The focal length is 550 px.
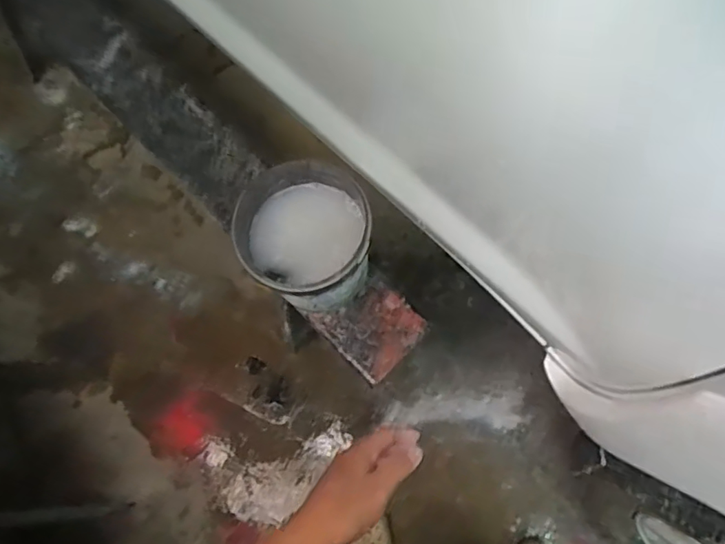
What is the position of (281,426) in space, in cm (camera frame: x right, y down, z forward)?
(-22.0, 41.9, 148.4)

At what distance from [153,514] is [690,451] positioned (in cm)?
133.9

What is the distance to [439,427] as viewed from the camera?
140.8 cm

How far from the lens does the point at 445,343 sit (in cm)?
151.5

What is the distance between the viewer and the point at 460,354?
1495 mm

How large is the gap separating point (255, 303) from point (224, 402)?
0.29m

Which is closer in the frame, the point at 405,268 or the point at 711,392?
the point at 711,392

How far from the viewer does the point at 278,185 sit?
3.274ft

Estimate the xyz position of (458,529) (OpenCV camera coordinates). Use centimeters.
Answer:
(23.9, 64.0, 136.1)

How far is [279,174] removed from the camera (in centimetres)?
99.1

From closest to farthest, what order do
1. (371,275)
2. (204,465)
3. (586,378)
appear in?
(586,378) → (371,275) → (204,465)

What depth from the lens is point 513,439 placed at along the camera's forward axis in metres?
1.40

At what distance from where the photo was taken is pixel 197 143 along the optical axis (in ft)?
4.03

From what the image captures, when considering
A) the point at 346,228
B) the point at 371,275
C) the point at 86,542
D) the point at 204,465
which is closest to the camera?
the point at 346,228

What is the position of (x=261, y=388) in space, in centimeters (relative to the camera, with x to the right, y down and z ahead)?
(-27.7, 31.9, 149.8)

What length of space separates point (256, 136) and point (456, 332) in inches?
29.22

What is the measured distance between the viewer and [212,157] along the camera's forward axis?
119.3 cm

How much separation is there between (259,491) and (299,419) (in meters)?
0.20

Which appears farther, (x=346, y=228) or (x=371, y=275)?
(x=371, y=275)

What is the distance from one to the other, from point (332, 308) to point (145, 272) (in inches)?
35.54

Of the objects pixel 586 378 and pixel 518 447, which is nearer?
pixel 586 378

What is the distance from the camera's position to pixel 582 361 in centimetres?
75.1

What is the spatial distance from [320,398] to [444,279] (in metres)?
0.48
